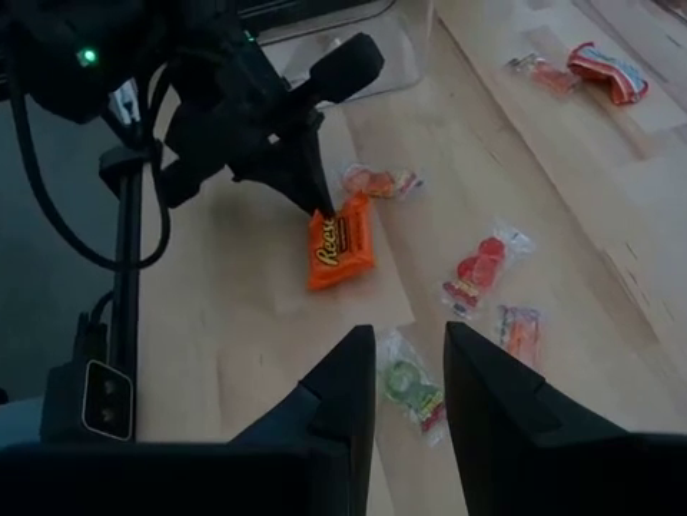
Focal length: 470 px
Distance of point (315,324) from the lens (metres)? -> 0.326 metres
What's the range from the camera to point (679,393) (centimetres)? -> 26.4 centimetres
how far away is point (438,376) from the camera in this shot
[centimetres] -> 29.0 centimetres
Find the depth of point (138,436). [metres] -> 0.300 metres
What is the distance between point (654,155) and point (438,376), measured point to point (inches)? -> 10.0 inches
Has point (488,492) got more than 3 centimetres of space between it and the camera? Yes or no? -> yes
